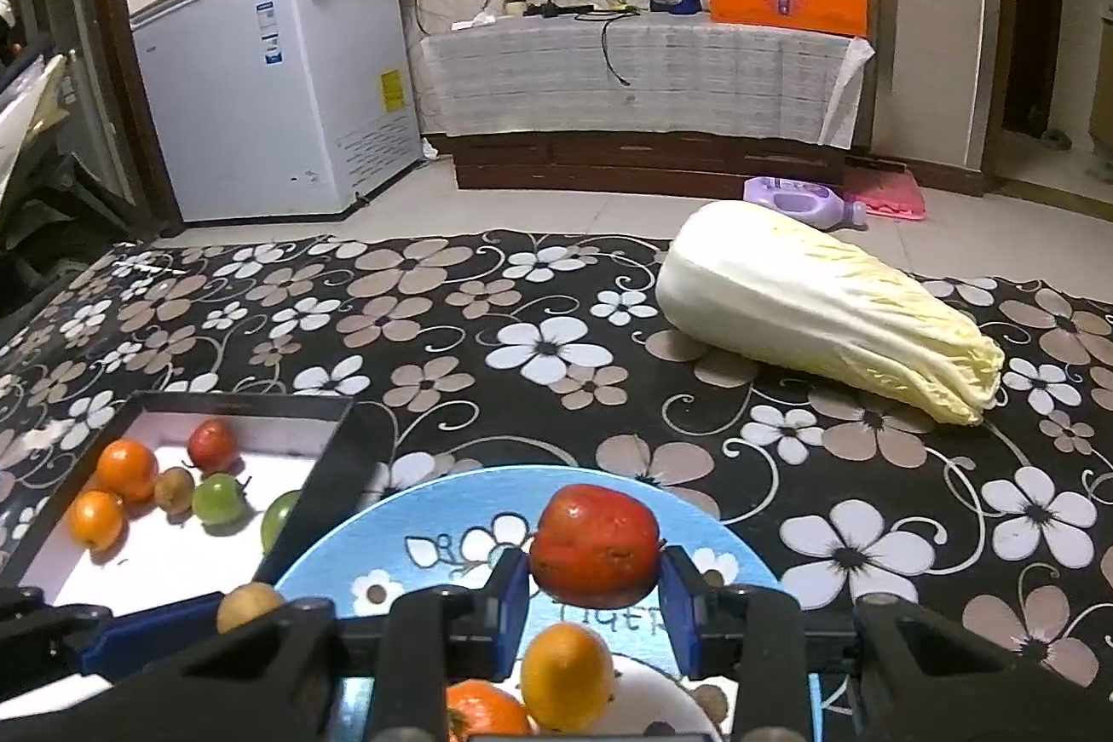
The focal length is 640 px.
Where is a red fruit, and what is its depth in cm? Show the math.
Location: (596, 547)
Endpoints: (581, 606), (614, 491)
Size in pixels = sqrt((614 - 581)^2 + (606 - 491)^2) = 120 px
Real size ≈ 2.7 cm
Distance = focal length * real size / size in pixels = 640 * 2.7 / 120 = 14.4 cm
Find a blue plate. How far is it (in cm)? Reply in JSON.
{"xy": [440, 532], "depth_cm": 26.1}
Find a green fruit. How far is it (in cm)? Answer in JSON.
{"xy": [217, 501], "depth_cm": 27.8}
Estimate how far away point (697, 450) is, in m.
0.32
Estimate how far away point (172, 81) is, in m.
1.57
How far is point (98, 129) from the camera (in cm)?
164.5
